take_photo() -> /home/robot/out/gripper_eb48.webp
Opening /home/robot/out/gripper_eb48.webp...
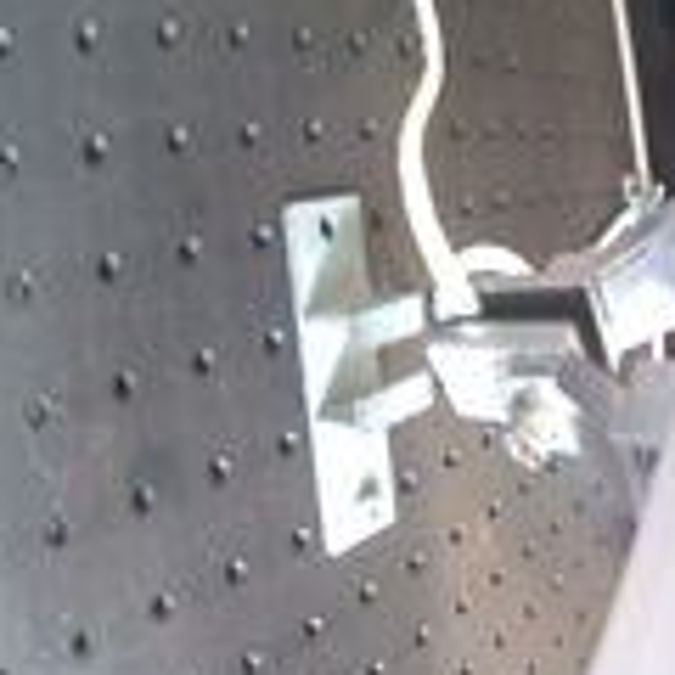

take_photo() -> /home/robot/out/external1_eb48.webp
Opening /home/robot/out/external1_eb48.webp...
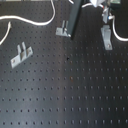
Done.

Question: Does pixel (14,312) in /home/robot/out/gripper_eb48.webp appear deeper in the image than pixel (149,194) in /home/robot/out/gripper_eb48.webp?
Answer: No

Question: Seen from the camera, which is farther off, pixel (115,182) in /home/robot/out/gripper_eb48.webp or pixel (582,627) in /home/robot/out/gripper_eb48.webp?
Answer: Comparing pixel (582,627) in /home/robot/out/gripper_eb48.webp and pixel (115,182) in /home/robot/out/gripper_eb48.webp, the more distant object is pixel (582,627) in /home/robot/out/gripper_eb48.webp.

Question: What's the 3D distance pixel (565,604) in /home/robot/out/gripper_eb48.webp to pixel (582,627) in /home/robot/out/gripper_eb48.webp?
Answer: The estimated distance from pixel (582,627) in /home/robot/out/gripper_eb48.webp to pixel (565,604) in /home/robot/out/gripper_eb48.webp is 0.026 meters.

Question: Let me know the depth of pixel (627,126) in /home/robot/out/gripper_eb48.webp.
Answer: The camera depth at pixel (627,126) in /home/robot/out/gripper_eb48.webp is 0.341 meters.

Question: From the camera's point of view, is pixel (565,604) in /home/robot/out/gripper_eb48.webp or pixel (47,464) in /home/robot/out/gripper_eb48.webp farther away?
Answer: Between pixel (47,464) in /home/robot/out/gripper_eb48.webp and pixel (565,604) in /home/robot/out/gripper_eb48.webp, the more distant from the lens is pixel (565,604) in /home/robot/out/gripper_eb48.webp.

